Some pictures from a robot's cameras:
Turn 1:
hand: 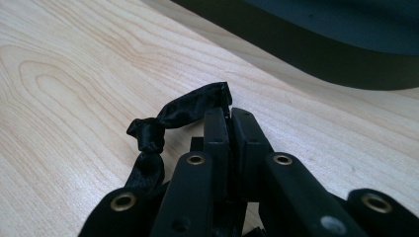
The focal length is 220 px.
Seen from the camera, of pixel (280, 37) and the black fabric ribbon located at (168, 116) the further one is pixel (280, 37).
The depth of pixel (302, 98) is 13 centimetres.
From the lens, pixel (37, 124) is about 13 centimetres away.
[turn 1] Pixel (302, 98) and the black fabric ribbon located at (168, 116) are 8 centimetres apart.
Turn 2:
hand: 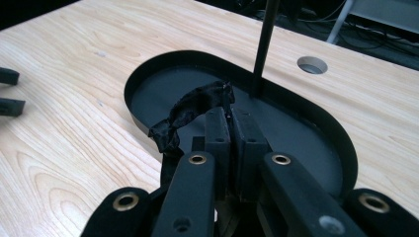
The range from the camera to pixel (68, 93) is 32 centimetres.
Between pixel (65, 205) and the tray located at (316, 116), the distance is 30 centimetres.
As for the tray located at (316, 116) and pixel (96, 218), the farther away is the tray located at (316, 116).
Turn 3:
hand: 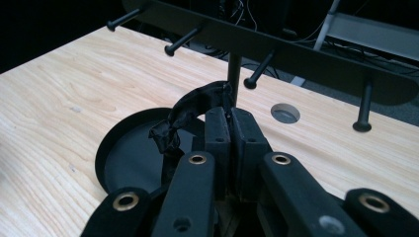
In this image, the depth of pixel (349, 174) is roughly 29 centimetres.
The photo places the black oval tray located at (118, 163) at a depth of 30 centimetres.
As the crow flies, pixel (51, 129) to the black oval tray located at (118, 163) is 15 centimetres.
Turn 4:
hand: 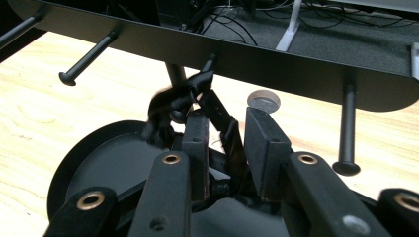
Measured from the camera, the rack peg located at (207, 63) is 11 centimetres away.
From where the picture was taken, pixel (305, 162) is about 7 centimetres away.
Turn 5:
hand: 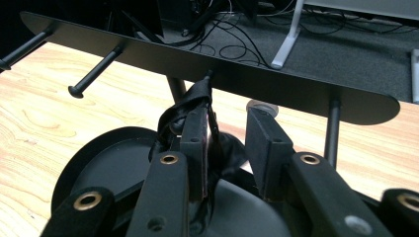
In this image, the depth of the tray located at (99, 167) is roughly 30 centimetres.
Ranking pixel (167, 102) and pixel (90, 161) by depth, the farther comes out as pixel (167, 102).
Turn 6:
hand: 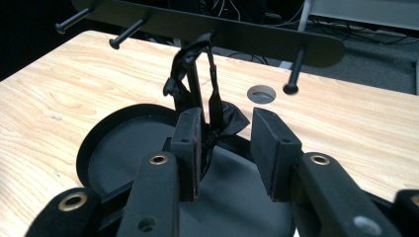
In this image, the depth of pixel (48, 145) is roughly 35 centimetres.
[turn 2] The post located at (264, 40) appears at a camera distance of 23 centimetres.
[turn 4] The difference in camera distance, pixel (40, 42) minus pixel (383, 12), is -103 centimetres.
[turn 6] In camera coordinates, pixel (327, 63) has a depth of 14 centimetres.
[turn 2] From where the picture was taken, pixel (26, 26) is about 45 centimetres away.
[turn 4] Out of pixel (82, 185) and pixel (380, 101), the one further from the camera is pixel (82, 185).
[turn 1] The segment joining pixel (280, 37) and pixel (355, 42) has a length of 5 centimetres.
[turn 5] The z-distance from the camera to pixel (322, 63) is 135 centimetres.
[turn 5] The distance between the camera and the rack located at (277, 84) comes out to 11 centimetres.
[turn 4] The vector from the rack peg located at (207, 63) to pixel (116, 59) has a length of 38 centimetres.
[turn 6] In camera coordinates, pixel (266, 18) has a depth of 188 centimetres.
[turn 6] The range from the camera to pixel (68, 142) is 35 centimetres.
